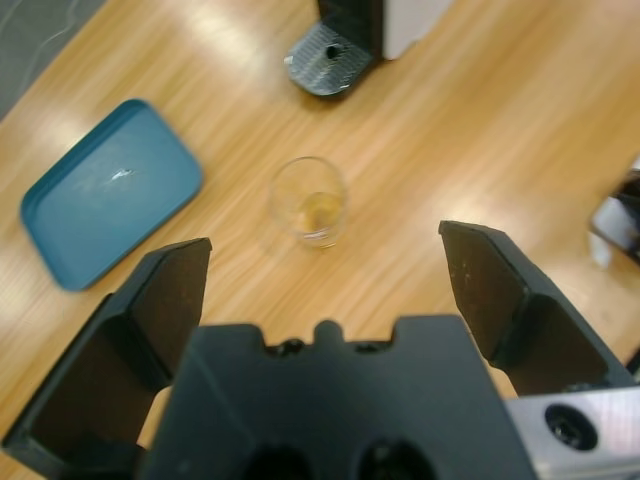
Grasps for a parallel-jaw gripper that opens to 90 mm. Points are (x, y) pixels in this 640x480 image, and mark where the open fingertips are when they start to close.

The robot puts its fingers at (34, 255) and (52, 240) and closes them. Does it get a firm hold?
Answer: Yes

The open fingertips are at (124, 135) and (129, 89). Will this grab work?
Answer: Yes

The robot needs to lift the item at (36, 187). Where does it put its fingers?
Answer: [[134, 232], [146, 250]]

